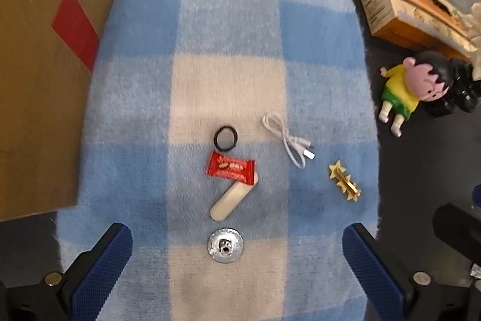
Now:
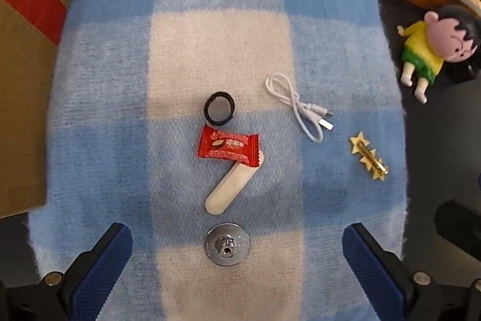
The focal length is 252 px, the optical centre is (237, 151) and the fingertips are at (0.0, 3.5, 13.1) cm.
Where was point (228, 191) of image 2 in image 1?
[229, 202]
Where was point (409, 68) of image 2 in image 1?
[387, 106]
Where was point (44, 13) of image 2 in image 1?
[84, 44]
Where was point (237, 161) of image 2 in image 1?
[237, 180]
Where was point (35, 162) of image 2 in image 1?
[71, 170]
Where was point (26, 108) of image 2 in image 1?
[68, 125]
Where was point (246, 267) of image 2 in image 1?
[239, 265]
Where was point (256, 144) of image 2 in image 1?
[253, 167]
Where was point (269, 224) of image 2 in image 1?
[260, 231]
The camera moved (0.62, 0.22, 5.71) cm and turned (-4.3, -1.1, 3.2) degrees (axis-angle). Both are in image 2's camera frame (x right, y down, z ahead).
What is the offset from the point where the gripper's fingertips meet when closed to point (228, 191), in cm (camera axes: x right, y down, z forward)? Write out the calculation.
In image 1: (229, 202)
Lens distortion: small
With the camera's turn undone = (229, 202) rotated by (4.3, 1.1, -3.2) degrees = (236, 183)
Disparity in x = 236 - 228 = 8 px, too small to triangulate
Depth by eye ≈ 19.5 cm
Right of the camera = (x - centre x) * depth / focal length = (228 - 237) * 19.5 / 252 = -0.7 cm
Down from the camera = (y - centre y) * depth / focal length = (191 - 151) * 19.5 / 252 = 3.1 cm
Offset = (right, down, depth) - fingertips = (-0.7, 3.1, 19.5) - (0.0, 3.5, 13.1) = (-0.7, -0.4, 6.4) cm
If I closed now, would that point be between the fingertips? no
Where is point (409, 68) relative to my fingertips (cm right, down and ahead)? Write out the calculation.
In image 1: (387, 106)
Lens distortion: too large to triangulate
Depth by eye ≈ 23.8 cm
Right of the camera ≈ 20.6 cm
Down from the camera ≈ -10.0 cm
Offset = (right, down, depth) - fingertips = (20.6, -10.0, 23.8) - (0.0, 3.5, 13.1) = (20.6, -13.5, 10.7) cm
If I closed now, would that point be between the fingertips? no
